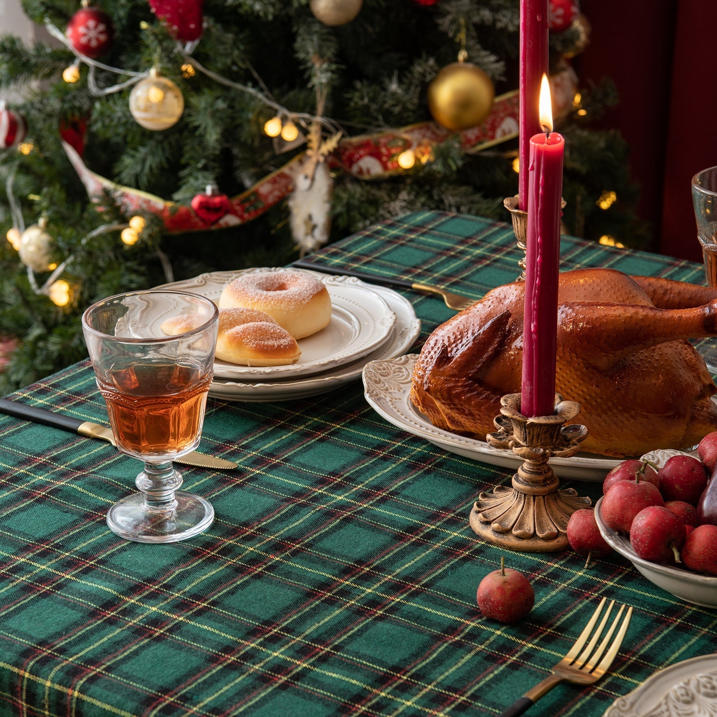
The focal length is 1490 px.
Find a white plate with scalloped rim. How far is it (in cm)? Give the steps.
Location: (411, 420)
Edge pixels: (364, 383), (600, 480)
Apparent size = sqrt((600 - 364)**2 + (480 - 383)**2) = 255 px
Physical size ~ 18.0 cm
Distance = focal length * physical size / apparent size = 1490 * 18.0 / 255 = 105.2 cm
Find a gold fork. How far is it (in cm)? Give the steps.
Location: (393, 281)
Edge pixels: (292, 262), (475, 303)
Apparent size = sqrt((475 - 292)**2 + (303 - 262)**2) = 188 px
Physical size ~ 16.7 cm
Distance = focal length * physical size / apparent size = 1490 * 16.7 / 188 = 132.4 cm
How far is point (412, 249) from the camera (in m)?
1.450
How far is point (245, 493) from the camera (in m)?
1.004
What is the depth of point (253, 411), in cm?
111.4
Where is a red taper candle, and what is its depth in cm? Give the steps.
Location: (541, 265)
Edge pixels: (537, 414), (546, 78)
Apparent size = sqrt((546 - 537)**2 + (414 - 78)**2) = 336 px
Physical size ~ 19.8 cm
Distance = focal length * physical size / apparent size = 1490 * 19.8 / 336 = 87.8 cm
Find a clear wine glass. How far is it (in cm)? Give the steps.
Location: (156, 402)
Edge pixels: (149, 292), (162, 542)
Apparent size = sqrt((162 - 149)**2 + (542 - 292)**2) = 250 px
Physical size ~ 16.1 cm
Distance = focal length * physical size / apparent size = 1490 * 16.1 / 250 = 96.0 cm
